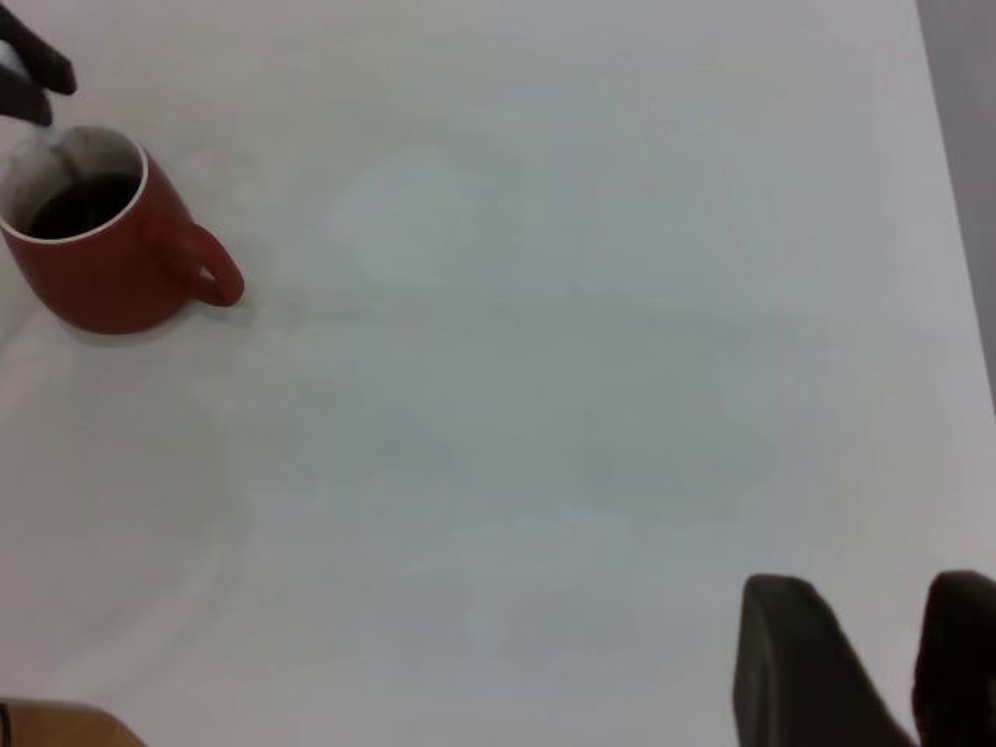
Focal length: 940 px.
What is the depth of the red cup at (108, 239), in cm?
53.6
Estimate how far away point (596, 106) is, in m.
0.646
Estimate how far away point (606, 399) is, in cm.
53.6
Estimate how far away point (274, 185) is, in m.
0.607
